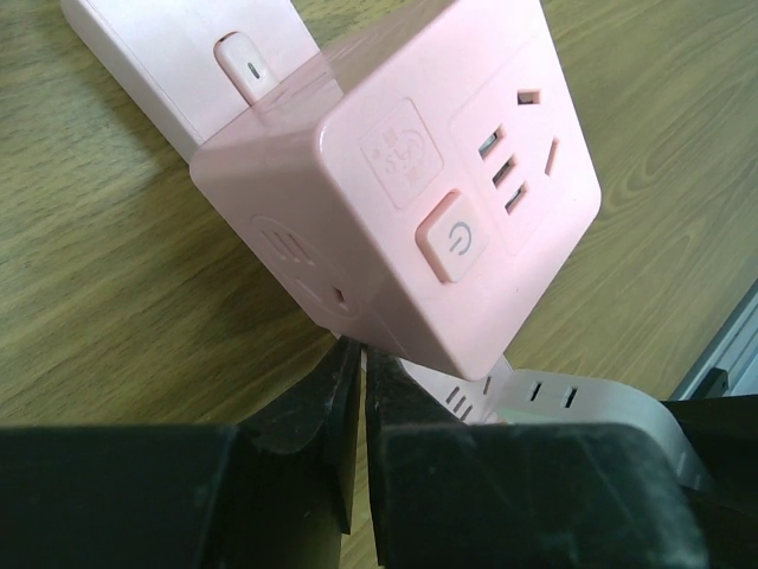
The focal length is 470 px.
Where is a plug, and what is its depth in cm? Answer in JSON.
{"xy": [404, 171], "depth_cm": 7.8}
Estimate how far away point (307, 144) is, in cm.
6.9
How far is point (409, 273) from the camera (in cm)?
8.1
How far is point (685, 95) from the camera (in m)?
0.307
